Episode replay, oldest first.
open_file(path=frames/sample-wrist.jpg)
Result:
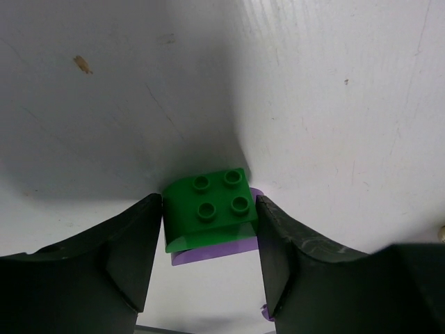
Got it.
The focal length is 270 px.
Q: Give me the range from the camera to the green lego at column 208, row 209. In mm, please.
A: roughly 130 mm
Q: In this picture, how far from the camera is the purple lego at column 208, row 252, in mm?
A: roughly 148 mm
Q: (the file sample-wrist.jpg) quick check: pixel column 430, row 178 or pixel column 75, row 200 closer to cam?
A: pixel column 75, row 200
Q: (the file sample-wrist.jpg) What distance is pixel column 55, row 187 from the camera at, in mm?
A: roughly 131 mm
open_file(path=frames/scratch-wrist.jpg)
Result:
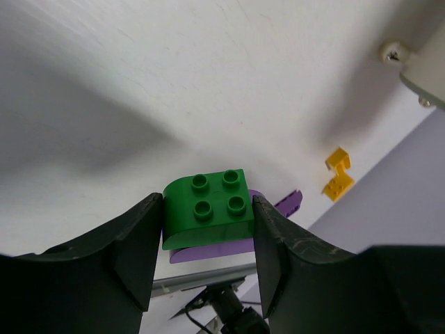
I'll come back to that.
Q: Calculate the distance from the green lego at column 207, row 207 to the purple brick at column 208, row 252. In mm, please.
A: roughly 34 mm
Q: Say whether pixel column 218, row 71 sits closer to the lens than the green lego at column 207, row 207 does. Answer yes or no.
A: no
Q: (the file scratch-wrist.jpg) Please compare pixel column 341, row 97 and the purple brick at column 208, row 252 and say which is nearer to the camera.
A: the purple brick at column 208, row 252
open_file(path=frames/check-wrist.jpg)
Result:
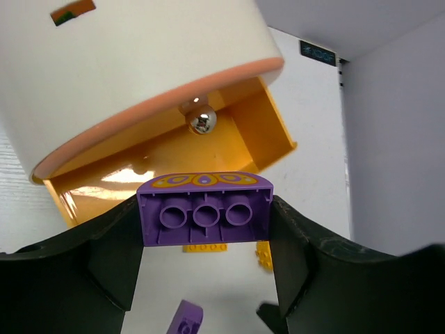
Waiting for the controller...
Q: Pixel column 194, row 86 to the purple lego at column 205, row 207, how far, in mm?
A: roughly 66 mm
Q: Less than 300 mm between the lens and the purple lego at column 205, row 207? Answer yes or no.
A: yes
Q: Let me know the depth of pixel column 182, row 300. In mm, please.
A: roughly 382 mm
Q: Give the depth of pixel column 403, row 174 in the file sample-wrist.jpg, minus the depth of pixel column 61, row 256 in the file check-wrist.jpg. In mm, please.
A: 123 mm
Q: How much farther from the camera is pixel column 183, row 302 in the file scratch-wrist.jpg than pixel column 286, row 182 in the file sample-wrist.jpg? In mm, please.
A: 383 mm
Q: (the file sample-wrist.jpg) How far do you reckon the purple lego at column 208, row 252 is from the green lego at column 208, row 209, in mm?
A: roughly 32 mm
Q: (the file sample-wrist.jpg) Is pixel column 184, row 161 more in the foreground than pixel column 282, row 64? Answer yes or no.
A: no
